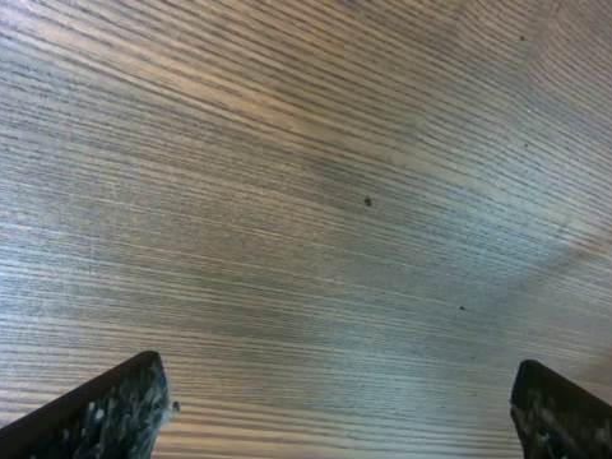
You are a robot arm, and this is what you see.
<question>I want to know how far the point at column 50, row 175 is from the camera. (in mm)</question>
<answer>140 mm</answer>
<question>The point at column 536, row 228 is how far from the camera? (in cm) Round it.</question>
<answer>19 cm</answer>
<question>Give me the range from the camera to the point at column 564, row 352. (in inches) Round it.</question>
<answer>9 in</answer>
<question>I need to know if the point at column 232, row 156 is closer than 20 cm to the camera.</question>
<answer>yes</answer>
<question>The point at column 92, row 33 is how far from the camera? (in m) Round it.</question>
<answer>0.13 m</answer>
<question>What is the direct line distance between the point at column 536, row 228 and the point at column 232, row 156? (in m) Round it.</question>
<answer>0.15 m</answer>
